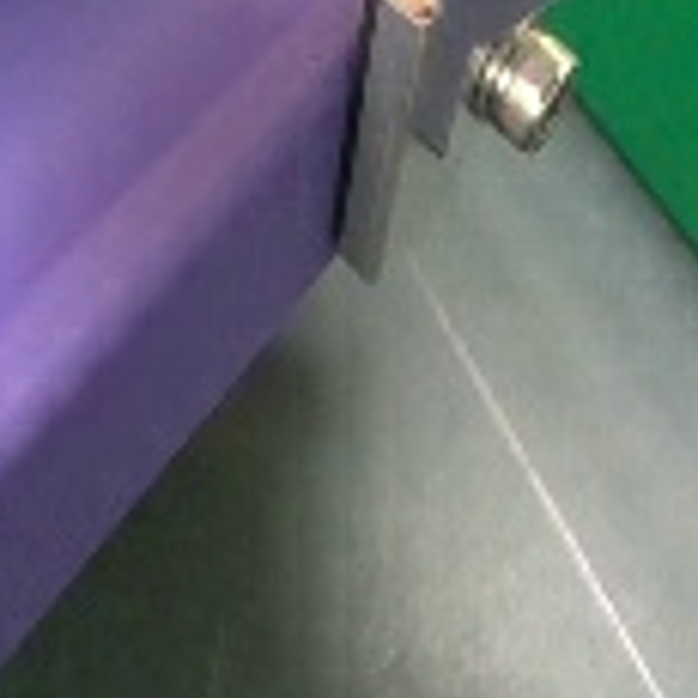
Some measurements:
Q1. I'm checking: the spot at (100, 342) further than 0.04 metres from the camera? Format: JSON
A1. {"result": true}

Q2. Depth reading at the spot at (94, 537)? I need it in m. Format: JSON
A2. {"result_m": 0.120}

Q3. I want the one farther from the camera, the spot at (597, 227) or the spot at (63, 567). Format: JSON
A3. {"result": "spot at (597, 227)"}

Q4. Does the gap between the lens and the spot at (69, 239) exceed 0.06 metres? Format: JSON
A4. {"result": true}

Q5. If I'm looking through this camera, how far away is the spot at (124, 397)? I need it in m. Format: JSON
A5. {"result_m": 0.109}

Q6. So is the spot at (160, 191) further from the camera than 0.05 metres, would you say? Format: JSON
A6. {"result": true}

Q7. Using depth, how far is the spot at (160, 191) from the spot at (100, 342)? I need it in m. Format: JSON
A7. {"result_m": 0.016}

